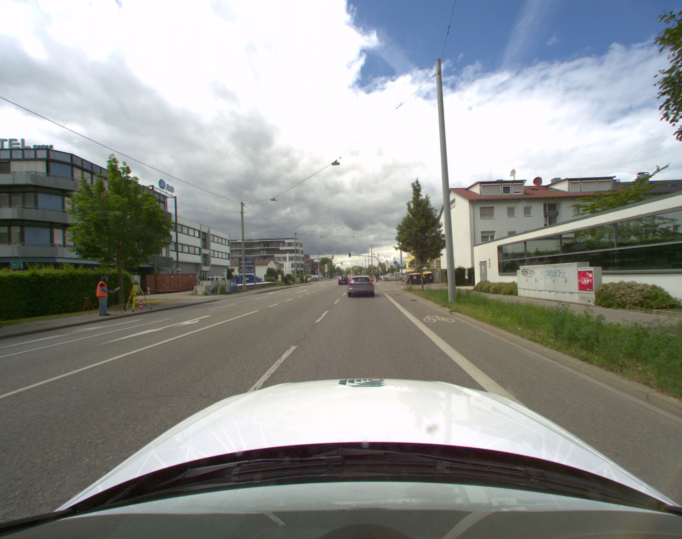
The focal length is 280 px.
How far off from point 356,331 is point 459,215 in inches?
1212

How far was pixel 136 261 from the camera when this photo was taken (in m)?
19.0

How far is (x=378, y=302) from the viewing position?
14799 mm

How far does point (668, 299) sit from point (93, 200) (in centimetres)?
2608

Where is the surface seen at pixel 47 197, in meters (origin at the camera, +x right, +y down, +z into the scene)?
(-30.05, -7.31, 30.79)

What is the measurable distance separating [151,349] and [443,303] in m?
10.1

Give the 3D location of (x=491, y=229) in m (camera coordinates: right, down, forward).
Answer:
(16.82, -4.41, 29.93)

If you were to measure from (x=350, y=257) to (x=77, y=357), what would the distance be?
59.0 metres

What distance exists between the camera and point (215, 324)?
8721mm

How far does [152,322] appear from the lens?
33.9 feet

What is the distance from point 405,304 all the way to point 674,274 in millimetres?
9553

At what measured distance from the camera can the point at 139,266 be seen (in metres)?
19.3

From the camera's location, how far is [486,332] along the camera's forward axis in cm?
672

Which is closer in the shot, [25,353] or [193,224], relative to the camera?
[25,353]

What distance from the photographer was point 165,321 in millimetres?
10406

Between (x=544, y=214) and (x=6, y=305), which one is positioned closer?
(x=6, y=305)

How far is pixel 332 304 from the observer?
1447cm

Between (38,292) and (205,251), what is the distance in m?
49.5

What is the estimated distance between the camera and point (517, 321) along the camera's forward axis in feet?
22.8

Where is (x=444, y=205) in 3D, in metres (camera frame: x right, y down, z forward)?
(4.77, -2.88, 12.40)

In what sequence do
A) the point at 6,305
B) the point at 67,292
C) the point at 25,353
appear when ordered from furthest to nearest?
the point at 67,292
the point at 6,305
the point at 25,353

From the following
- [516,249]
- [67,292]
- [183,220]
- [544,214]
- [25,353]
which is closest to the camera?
[25,353]

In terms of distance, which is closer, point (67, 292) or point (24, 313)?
point (24, 313)
